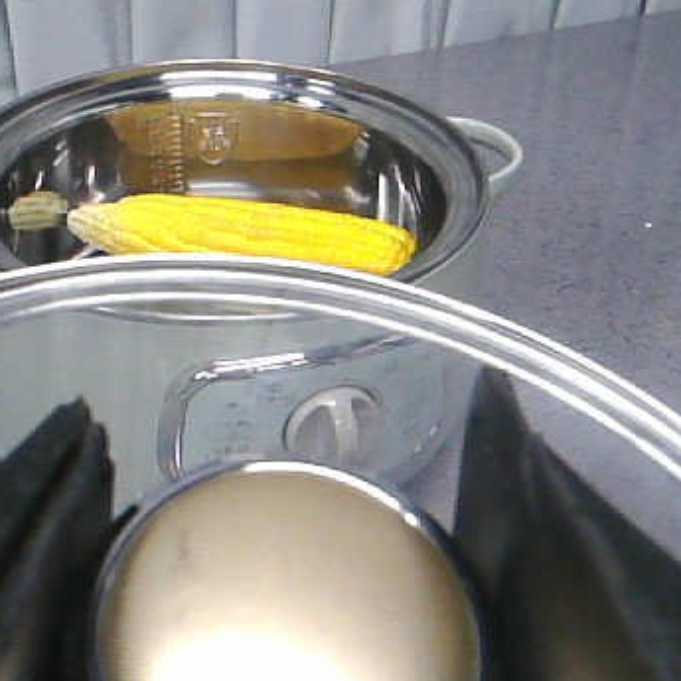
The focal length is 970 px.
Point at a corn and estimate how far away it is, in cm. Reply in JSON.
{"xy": [245, 235], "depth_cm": 45.8}
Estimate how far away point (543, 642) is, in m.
0.089
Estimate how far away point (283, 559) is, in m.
0.095
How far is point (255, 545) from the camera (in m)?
0.096
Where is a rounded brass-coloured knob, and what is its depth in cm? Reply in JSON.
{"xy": [291, 614], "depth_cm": 9.1}
